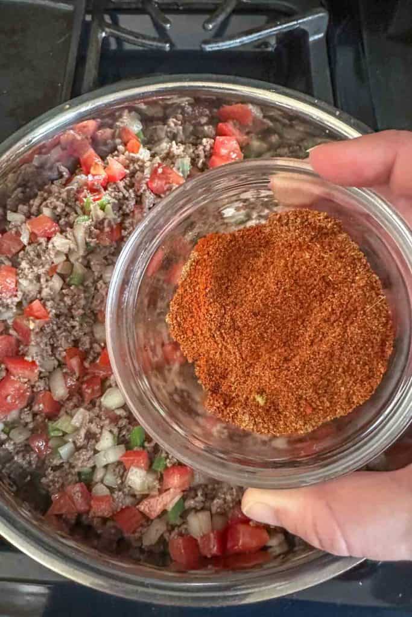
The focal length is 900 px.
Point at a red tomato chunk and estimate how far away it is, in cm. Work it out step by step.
Location: (246, 538)
Edges: (227, 540), (268, 536)
Size in the image = sqrt((268 - 227)^2 + (540 - 536)^2) = 41 px
Real size ≈ 2.2 cm
Distance = focal length * real size / size in the image = 900 * 2.2 / 41 = 48.3 cm
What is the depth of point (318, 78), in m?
0.571
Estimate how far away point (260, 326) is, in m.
0.479
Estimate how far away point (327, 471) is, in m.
0.461
